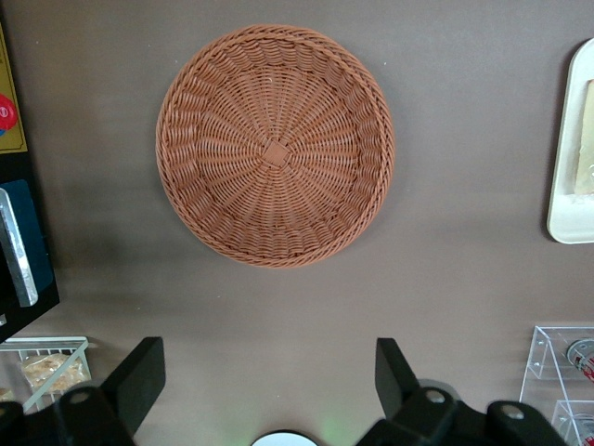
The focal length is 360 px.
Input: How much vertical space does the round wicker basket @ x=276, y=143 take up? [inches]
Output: about 2.3 in
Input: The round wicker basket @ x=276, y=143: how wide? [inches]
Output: about 11.4 in
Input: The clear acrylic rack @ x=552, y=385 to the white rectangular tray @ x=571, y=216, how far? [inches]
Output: about 11.6 in
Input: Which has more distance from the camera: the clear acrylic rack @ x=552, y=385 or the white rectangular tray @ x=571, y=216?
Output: the clear acrylic rack
